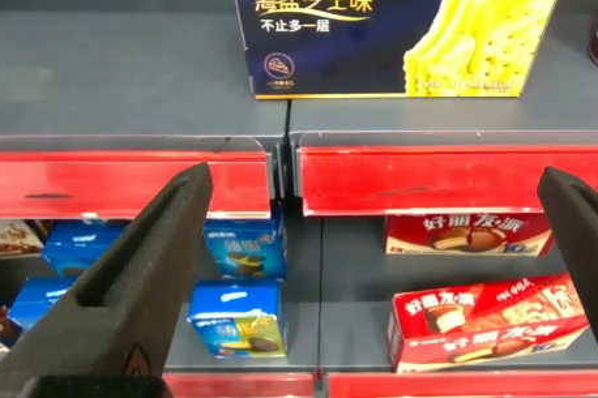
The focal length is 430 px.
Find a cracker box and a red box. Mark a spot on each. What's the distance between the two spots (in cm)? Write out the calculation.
Cracker box: at (366, 26), depth: about 22.0 cm
Red box: at (482, 232), depth: about 61.2 cm
Offset across the image: about 23.4 cm
Depth offset = 61.2 - 22.0 = 39.2 cm
Straight-line distance = sqrt(offset across the image^2 + depth offset^2) = sqrt(23.4^2 + 39.2^2) = 45.7 cm
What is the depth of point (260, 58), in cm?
23.3
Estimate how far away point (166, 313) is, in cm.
9.1
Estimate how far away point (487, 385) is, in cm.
56.2
